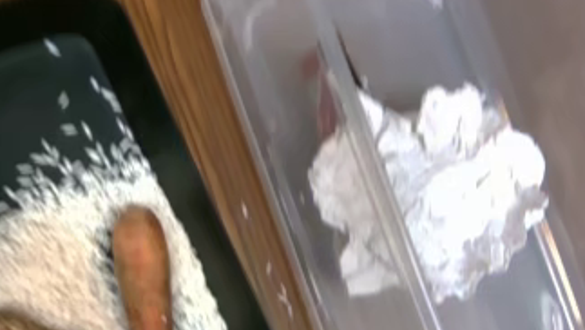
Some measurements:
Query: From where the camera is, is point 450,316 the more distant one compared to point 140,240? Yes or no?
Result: yes
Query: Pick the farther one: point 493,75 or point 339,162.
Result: point 493,75
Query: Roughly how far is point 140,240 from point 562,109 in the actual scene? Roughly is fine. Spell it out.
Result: two hundred sixty-seven millimetres
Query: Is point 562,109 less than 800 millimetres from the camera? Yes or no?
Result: yes
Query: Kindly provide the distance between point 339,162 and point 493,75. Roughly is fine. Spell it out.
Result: one hundred fifty-nine millimetres
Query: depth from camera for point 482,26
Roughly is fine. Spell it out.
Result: four hundred sixteen millimetres
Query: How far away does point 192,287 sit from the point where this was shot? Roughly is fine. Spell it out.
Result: three hundred millimetres
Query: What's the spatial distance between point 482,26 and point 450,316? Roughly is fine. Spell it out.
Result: one hundred eighty-nine millimetres
